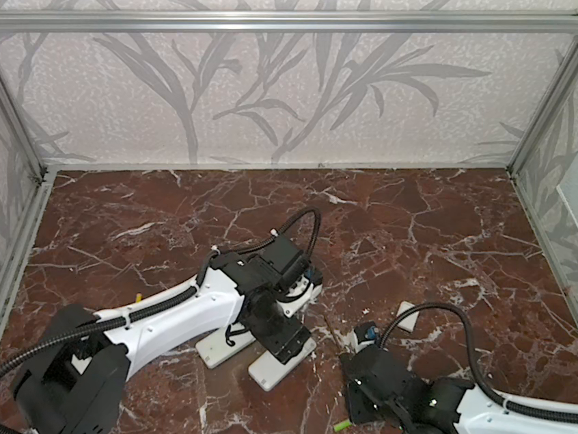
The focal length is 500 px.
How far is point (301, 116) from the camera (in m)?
1.189
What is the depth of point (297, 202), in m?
1.189
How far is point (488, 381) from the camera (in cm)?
91.7
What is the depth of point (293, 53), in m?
1.059
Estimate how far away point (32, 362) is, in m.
0.493
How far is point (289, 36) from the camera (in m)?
1.027
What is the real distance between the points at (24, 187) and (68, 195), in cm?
13.6
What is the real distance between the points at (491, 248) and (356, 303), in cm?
34.4
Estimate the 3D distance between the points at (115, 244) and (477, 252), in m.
0.792
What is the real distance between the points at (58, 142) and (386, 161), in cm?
82.4
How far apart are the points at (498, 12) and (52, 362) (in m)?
0.997
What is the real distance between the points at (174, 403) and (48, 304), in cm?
33.9
